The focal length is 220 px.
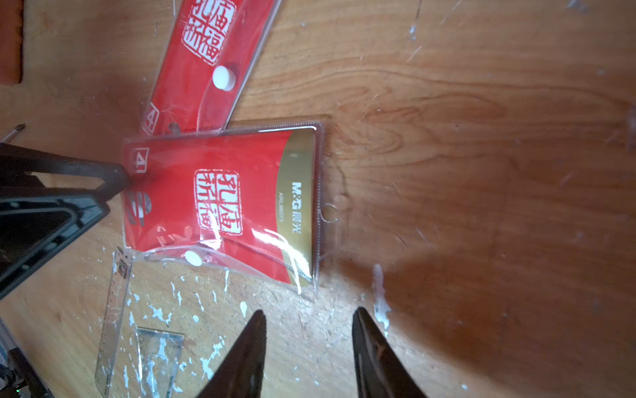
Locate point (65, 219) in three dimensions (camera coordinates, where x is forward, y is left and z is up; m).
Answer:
(0.129, 0.142, -0.014)

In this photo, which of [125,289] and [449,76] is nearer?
[449,76]

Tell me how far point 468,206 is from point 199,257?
0.153 meters

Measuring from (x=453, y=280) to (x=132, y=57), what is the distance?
0.282m

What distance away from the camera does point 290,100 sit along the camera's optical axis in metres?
0.127

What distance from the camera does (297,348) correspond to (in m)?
0.132

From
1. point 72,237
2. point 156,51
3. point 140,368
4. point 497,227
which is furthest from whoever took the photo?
point 140,368

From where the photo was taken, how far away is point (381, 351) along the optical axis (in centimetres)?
7.1

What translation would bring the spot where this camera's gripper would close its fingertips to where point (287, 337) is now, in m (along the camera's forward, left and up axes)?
(0.039, 0.015, -0.030)

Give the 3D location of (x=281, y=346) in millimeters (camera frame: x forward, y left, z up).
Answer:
(137, 18, -87)

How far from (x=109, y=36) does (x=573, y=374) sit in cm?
37.3

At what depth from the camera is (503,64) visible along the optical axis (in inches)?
3.37

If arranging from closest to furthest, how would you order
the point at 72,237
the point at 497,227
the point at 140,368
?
the point at 497,227
the point at 72,237
the point at 140,368

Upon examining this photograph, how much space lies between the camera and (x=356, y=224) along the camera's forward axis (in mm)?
113

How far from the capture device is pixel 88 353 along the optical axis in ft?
0.847

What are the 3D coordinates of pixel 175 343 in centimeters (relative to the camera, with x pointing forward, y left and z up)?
(18.3, 11.1, -11.4)

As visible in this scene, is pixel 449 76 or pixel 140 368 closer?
pixel 449 76

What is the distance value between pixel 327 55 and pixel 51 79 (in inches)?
14.76

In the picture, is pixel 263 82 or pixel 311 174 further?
pixel 263 82

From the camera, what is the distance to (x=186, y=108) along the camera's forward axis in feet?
0.508

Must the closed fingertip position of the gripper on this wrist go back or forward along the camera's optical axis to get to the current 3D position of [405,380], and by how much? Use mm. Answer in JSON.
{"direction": "back", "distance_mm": 34}

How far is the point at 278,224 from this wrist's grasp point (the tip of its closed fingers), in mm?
47

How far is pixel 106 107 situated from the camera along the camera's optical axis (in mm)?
219

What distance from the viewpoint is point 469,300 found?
0.093m

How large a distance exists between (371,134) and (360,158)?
0.039 feet

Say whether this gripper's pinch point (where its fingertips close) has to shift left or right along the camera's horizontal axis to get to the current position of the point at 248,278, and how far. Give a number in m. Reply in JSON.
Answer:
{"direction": "left", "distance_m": 0.042}

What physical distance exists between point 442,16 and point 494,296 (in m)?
0.109
